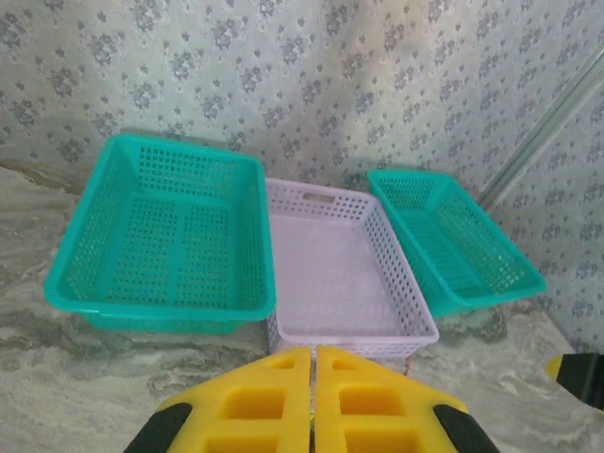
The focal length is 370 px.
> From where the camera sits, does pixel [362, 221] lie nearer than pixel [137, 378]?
no
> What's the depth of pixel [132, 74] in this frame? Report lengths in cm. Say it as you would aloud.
sixty centimetres
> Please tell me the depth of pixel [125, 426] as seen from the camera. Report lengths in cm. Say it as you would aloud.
forty-two centimetres
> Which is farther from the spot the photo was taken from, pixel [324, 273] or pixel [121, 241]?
pixel [324, 273]
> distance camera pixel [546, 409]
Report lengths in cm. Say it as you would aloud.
sixty-two centimetres
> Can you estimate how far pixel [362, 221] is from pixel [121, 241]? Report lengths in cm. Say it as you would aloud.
forty-seven centimetres
